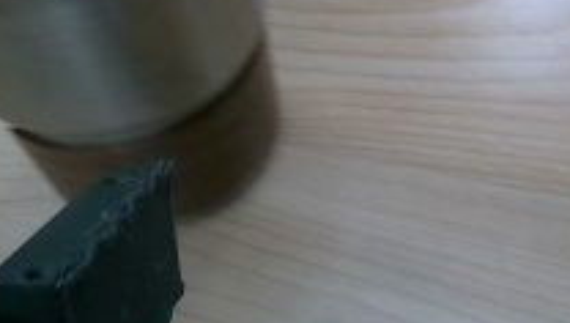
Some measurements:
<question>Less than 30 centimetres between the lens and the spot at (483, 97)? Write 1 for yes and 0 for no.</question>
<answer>1</answer>
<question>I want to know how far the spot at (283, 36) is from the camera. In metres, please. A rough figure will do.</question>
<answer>Depth: 0.20 metres.</answer>
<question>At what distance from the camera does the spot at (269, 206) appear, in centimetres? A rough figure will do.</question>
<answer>Estimated at 16 centimetres.</answer>
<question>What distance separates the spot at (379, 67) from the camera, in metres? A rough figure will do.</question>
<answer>It's 0.19 metres away.</answer>
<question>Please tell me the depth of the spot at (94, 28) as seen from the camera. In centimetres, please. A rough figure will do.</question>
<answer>Estimated at 10 centimetres.</answer>
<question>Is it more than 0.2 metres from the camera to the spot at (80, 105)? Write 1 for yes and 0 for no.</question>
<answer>0</answer>
